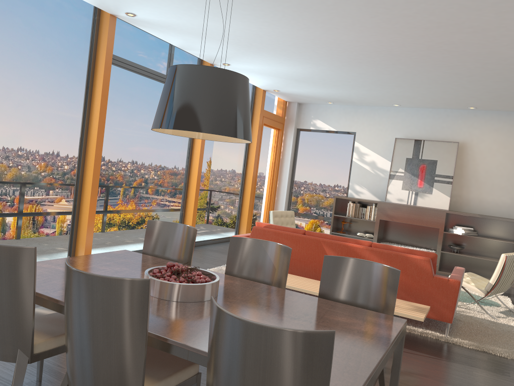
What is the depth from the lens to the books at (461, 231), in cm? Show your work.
Edges: (449, 229), (477, 235)
Physical span parallel to the image plane ≈ 52.9 cm
Span in pixels = √((477 − 449)² + (235 − 229)²) = 29 px
Focal length ≈ 450 px
Distance = focal length × physical span / span in pixels = 450 × 52.9 / 29 = 820.9 cm
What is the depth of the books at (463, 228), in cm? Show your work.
Edges: (452, 227), (474, 229)
Physical span parallel to the image plane ≈ 39.8 cm
Span in pixels = √((474 − 452)² + (229 − 227)²) = 22 px
Distance = focal length × physical span / span in pixels = 450 × 39.8 / 22 = 814.1 cm
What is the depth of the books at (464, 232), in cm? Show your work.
Edges: (448, 231), (477, 234)
Physical span parallel to the image plane ≈ 54.4 cm
Span in pixels = √((477 − 448)² + (234 − 231)²) = 29 px
Distance = focal length × physical span / span in pixels = 450 × 54.4 / 29 = 844.1 cm
